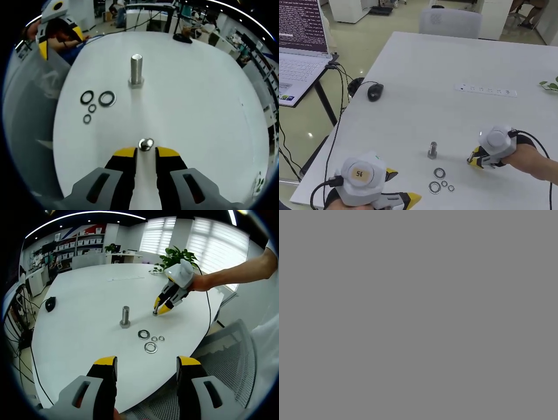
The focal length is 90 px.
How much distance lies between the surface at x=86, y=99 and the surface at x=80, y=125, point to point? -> Around 5.7 cm
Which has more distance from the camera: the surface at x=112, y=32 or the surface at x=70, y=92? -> The surface at x=112, y=32
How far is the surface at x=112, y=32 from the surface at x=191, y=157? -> Around 348.6 cm
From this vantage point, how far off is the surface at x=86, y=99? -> Around 16.9 cm
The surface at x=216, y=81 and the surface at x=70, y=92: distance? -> Around 43.3 cm
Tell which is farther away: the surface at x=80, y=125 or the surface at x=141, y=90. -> The surface at x=141, y=90
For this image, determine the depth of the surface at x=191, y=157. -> Around 12.8 cm
